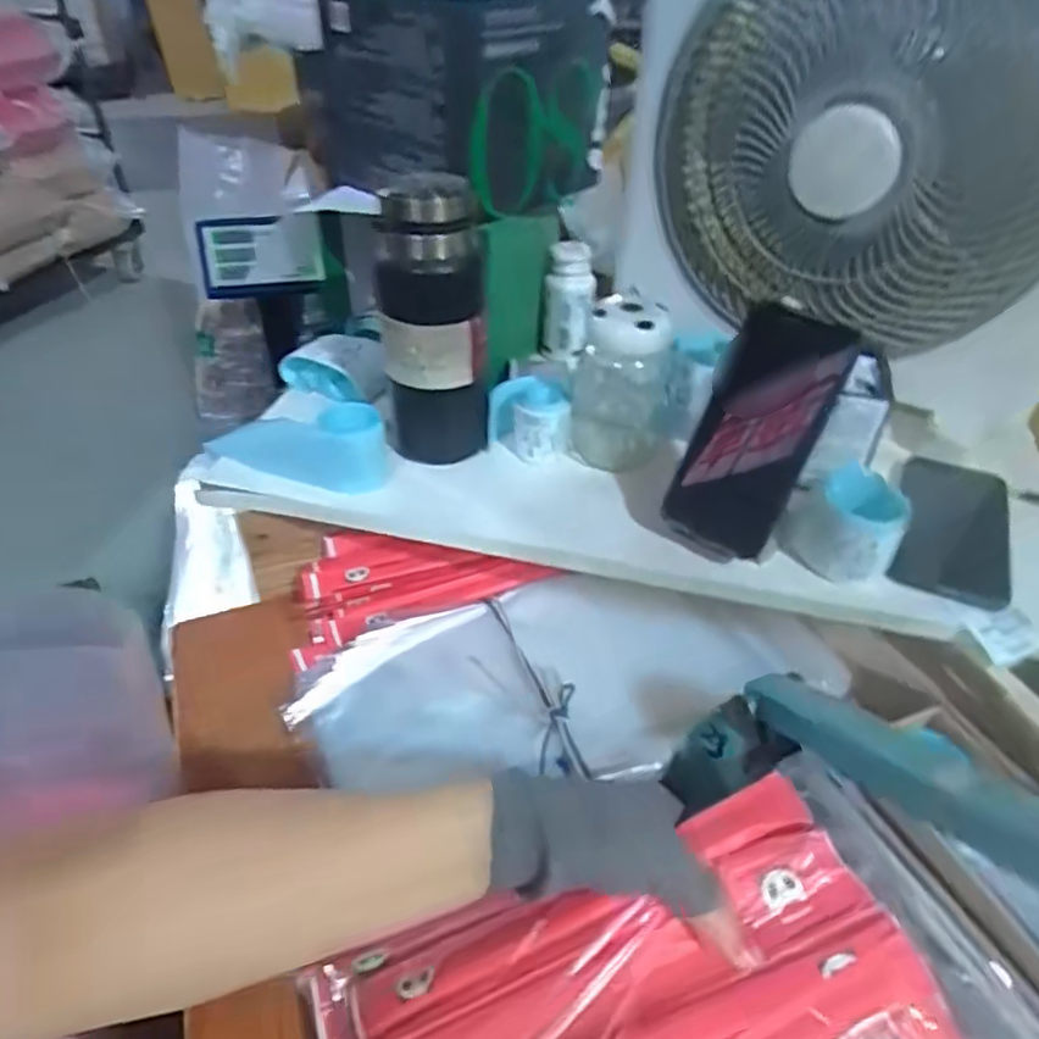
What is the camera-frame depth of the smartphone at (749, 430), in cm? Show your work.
Opposite edges: (810, 316), (704, 546)
True size across the view ~ 17.4 cm
Size in pixels = sqrt((810 - 704)**2 + (546 - 316)**2) = 253 px
Focal length ~ 720 px
Distance = focal length * true size / size in pixels = 720 * 17.4 / 253 = 49.5 cm
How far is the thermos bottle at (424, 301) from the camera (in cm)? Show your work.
Opposite edges: (426, 173), (433, 465)
True size across the view ~ 22.7 cm
Size in pixels = sqrt((433 - 426)**2 + (465 - 173)**2) = 292 px
Distance = focal length * true size / size in pixels = 720 * 22.7 / 292 = 56.0 cm
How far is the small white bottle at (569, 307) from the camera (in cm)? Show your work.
Opposite edges: (573, 240), (565, 360)
True size across the view ~ 12.0 cm
Size in pixels = sqrt((573 - 565)**2 + (360 - 240)**2) = 120 px
Distance = focal length * true size / size in pixels = 720 * 12.0 / 120 = 72.0 cm
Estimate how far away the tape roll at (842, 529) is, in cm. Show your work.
Opposite edges: (871, 469), (818, 575)
True size across the view ~ 8.6 cm
Size in pixels = sqrt((871 - 818)**2 + (575 - 469)**2) = 119 px
Distance = focal length * true size / size in pixels = 720 * 8.6 / 119 = 52.0 cm
